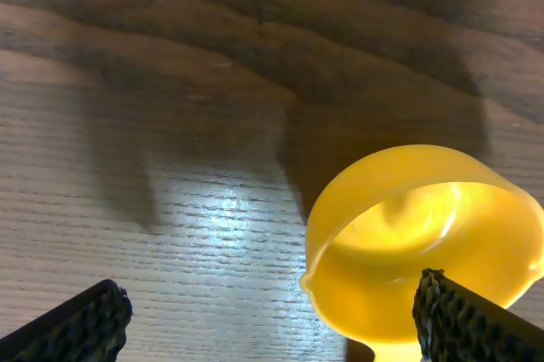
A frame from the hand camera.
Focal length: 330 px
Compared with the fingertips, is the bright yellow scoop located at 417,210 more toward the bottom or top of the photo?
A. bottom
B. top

B. top

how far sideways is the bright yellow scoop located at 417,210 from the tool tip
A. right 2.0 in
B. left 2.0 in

A. right 2.0 in

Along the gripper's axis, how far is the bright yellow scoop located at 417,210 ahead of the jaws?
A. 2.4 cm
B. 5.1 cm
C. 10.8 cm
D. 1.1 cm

A. 2.4 cm

